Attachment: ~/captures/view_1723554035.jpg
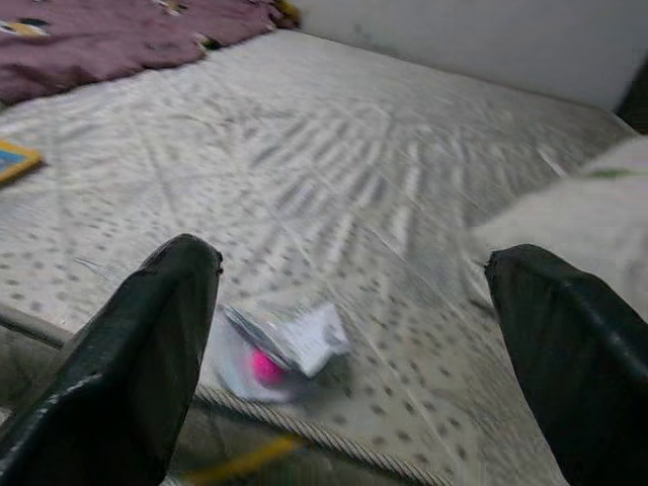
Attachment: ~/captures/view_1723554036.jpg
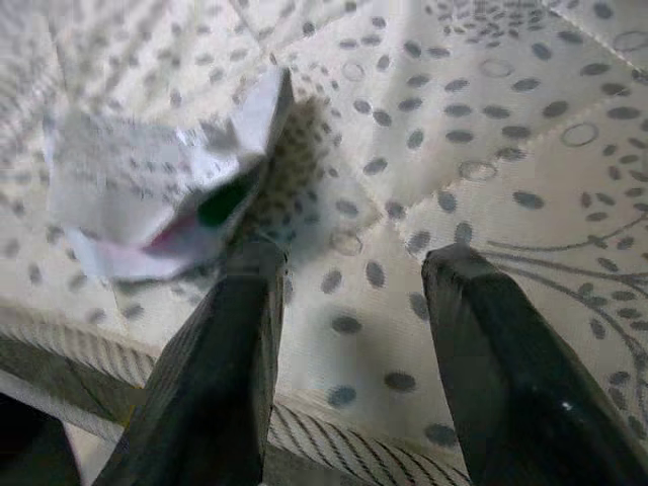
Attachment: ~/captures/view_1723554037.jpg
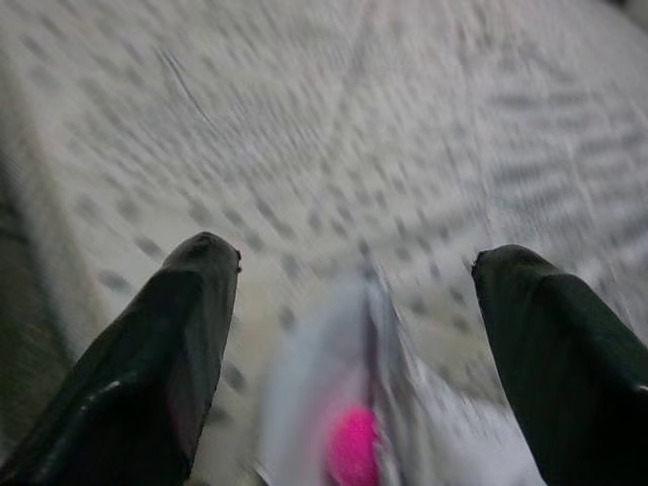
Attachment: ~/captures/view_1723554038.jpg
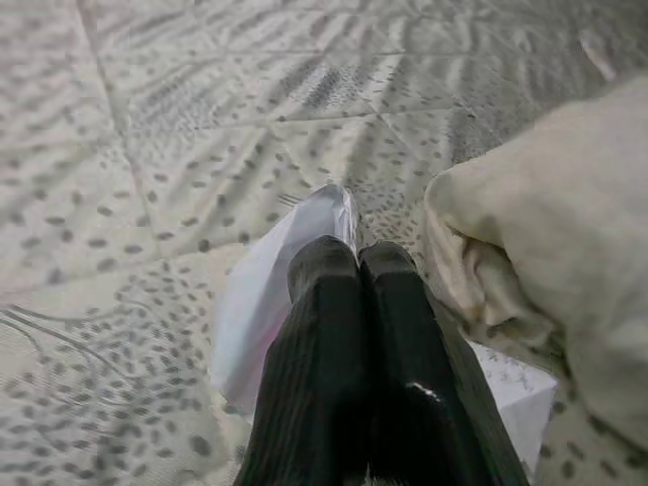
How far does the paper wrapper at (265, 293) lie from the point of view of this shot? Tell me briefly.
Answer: Estimated at 4.5 inches.
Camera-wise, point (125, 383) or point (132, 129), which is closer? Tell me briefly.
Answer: Point (125, 383).
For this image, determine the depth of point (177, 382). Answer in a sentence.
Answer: The camera is 6.8 inches from point (177, 382).
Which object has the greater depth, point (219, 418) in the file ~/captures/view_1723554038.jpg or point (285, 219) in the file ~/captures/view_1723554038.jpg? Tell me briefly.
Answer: Point (219, 418) in the file ~/captures/view_1723554038.jpg.
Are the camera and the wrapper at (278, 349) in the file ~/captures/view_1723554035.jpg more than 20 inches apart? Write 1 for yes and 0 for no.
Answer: 0
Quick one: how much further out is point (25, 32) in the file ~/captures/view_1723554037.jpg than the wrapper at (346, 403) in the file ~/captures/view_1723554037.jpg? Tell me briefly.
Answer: Something like 1.7 inches.
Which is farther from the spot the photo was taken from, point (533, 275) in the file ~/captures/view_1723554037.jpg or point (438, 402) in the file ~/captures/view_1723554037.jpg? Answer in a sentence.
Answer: It's point (438, 402) in the file ~/captures/view_1723554037.jpg.
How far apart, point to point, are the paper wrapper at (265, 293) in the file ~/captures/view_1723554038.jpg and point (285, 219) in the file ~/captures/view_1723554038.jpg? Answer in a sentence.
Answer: That's roughly 0.9 inches.
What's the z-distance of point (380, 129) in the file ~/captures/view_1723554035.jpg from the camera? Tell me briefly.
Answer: About 29.8 inches.
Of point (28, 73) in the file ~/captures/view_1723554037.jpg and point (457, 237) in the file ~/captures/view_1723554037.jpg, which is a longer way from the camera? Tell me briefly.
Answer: point (457, 237) in the file ~/captures/view_1723554037.jpg
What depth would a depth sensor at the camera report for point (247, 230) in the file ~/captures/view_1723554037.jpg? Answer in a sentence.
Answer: I'd say 6.5 inches.
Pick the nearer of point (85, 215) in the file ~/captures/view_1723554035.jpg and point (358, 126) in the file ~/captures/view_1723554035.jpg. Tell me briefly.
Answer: Point (85, 215) in the file ~/captures/view_1723554035.jpg, I think.
